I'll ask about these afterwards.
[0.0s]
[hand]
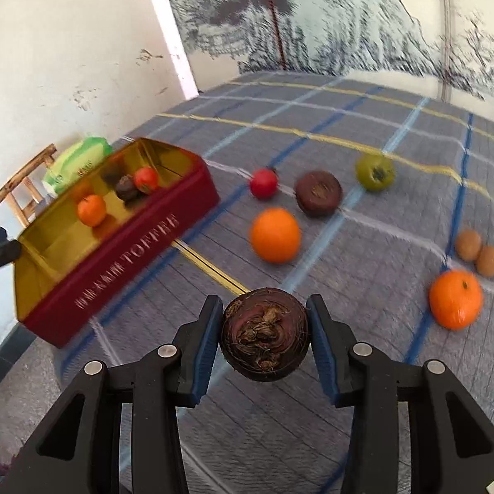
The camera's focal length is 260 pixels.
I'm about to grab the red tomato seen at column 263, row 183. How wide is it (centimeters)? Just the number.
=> 2.9
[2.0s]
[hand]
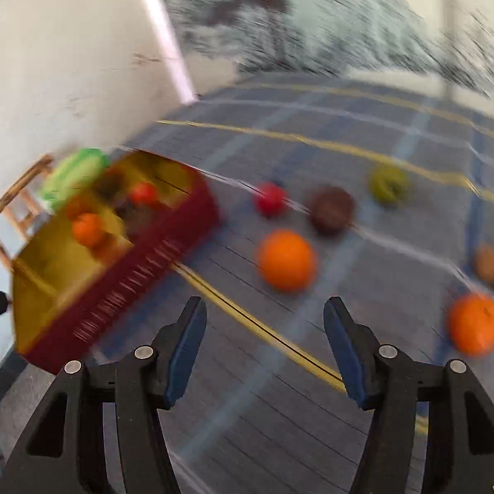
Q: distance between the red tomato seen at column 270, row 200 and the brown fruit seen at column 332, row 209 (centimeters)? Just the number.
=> 5.4
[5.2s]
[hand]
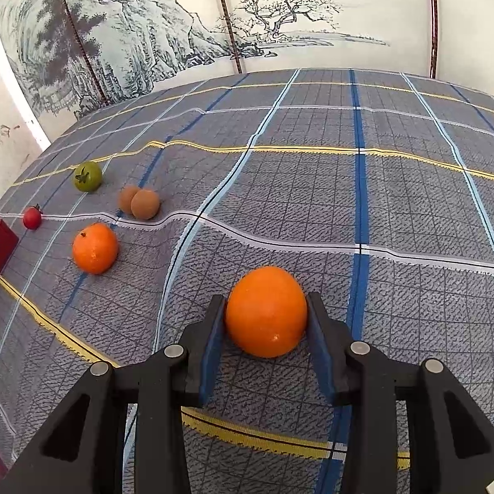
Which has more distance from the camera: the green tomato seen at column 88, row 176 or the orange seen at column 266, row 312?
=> green tomato
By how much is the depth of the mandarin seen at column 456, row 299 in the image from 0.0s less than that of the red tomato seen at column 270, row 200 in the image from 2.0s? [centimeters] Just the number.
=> 9.7
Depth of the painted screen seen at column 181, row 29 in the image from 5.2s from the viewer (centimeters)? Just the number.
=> 48.5
